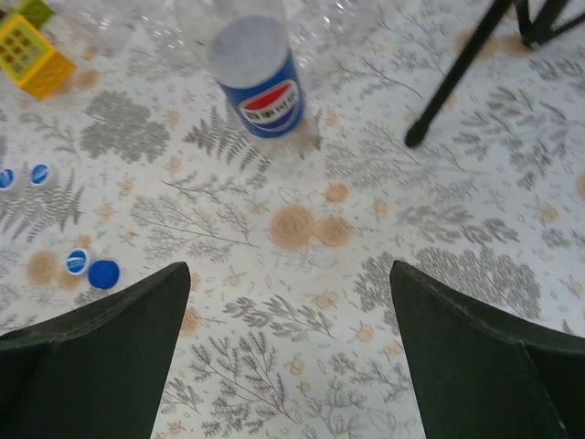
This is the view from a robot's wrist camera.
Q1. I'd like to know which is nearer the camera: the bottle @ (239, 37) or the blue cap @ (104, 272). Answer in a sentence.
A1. Looking at the bottle @ (239, 37) and the blue cap @ (104, 272), what sits nearer the lens is the bottle.

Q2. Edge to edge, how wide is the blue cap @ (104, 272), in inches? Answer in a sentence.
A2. The width across the blue cap @ (104, 272) works out to 1.2 inches.

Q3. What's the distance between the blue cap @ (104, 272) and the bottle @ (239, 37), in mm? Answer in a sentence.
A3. The blue cap @ (104, 272) and the bottle @ (239, 37) sit about 286 millimetres from each other.

